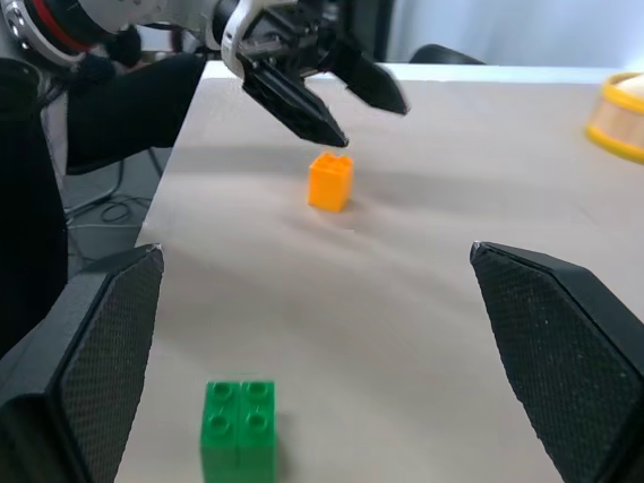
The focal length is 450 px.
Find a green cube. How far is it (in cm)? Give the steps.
Location: (232, 425)
Opposite edges: (200, 431), (275, 431)
Apparent size = 275 - 200 = 75 px
Actual size ≈ 2.9 cm
Distance = focal length · actual size / apparent size = 450 · 2.9 / 75 = 17.4 cm
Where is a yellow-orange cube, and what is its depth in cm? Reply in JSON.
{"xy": [329, 181], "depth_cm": 35.7}
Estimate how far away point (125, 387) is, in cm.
7.6
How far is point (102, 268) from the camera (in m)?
0.076
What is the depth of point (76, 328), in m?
0.064
